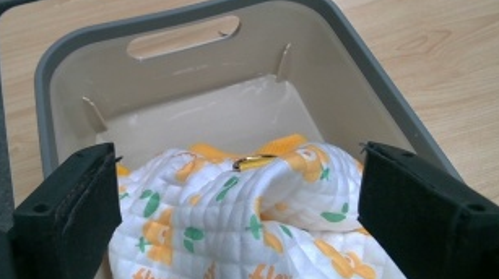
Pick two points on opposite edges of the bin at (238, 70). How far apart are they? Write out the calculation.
True size ≈ 20.3 cm
Edge pixels: (36, 80), (387, 79)
Size in pixels = sqrt((387 - 36)^2 + (80 - 79)^2) = 351 px
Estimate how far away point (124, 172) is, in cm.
23.2
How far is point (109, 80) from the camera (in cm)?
25.8
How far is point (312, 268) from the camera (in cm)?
15.0
